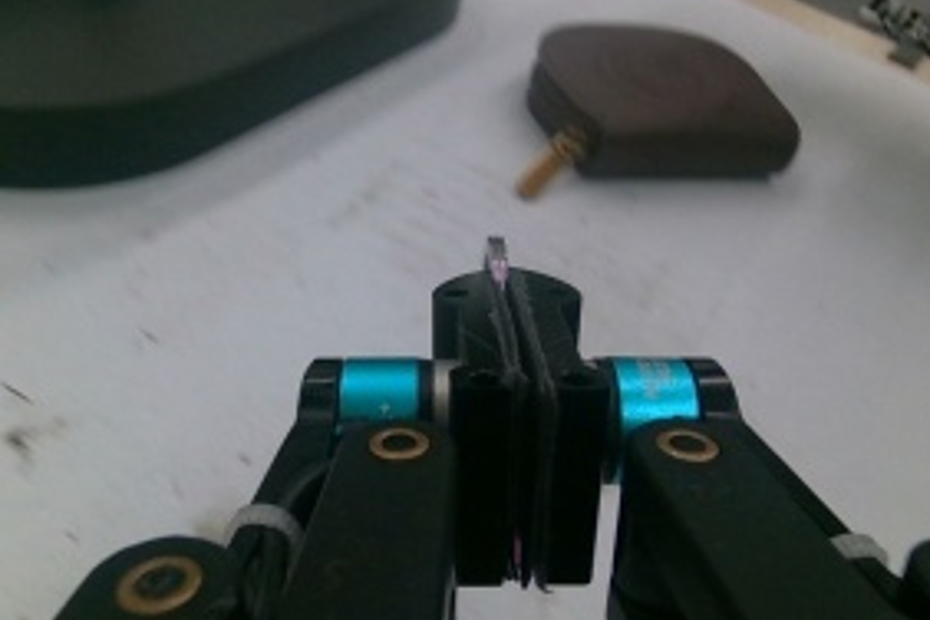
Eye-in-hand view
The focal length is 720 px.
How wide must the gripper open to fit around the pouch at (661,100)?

11.1 cm

